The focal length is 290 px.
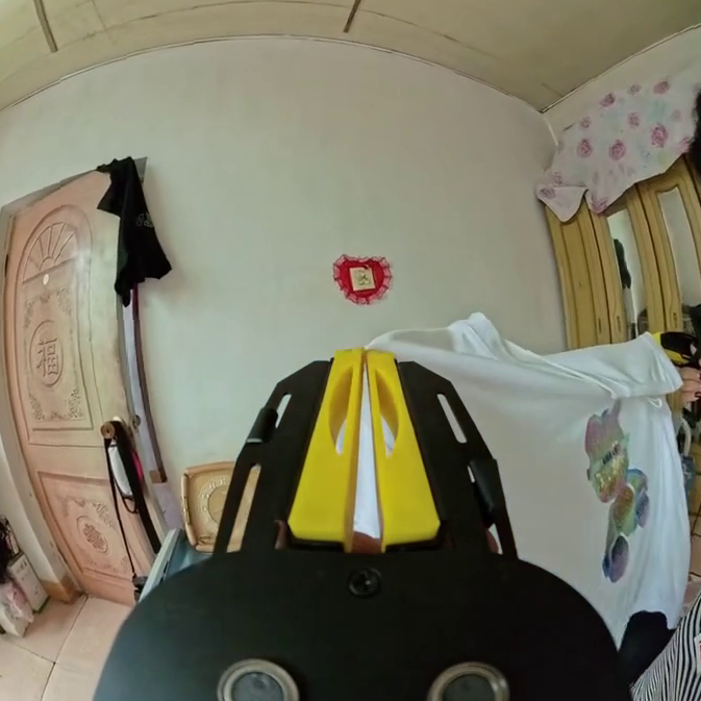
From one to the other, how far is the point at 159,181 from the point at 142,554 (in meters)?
1.773

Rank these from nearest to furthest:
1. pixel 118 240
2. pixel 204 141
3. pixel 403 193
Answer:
pixel 118 240 < pixel 204 141 < pixel 403 193

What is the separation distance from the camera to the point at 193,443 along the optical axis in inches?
47.09

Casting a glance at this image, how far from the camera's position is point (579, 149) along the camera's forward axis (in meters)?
1.451

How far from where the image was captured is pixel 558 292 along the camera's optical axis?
195.1 cm

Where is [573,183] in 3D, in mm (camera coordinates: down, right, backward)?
(-1289, 1662, -1622)

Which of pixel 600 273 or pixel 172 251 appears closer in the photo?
pixel 172 251

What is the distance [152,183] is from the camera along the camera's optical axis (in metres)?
1.112

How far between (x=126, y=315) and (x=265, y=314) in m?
0.647

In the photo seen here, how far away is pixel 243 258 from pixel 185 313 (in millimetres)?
354

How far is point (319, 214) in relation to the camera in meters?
1.374

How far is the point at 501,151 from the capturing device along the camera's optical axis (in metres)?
1.763

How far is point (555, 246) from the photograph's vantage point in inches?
74.95

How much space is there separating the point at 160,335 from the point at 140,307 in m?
0.165

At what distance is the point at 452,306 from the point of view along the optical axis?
161.4cm

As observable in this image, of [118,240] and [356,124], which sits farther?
[356,124]

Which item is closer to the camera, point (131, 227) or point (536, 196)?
point (131, 227)

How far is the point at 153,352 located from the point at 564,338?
8.869ft

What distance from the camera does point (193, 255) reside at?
1194 millimetres

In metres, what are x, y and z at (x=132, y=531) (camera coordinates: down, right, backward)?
(0.812, -1.016, -0.970)

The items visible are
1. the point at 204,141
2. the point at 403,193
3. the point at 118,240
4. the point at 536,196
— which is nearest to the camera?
the point at 118,240

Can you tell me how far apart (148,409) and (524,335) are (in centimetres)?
224.3

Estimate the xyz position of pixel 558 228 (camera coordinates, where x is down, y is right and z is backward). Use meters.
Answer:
(-0.982, 1.624, -1.852)
